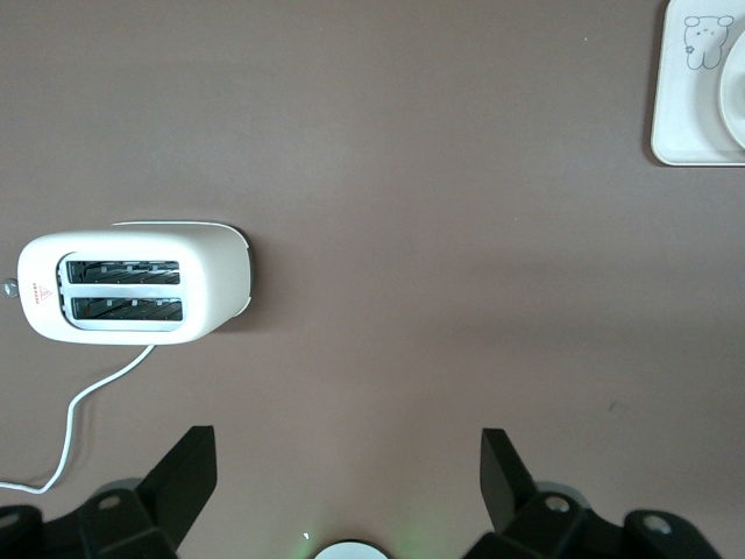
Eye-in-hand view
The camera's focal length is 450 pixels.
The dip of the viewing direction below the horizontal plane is 80°.
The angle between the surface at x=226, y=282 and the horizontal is 88°.
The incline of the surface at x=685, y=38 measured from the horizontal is 1°.
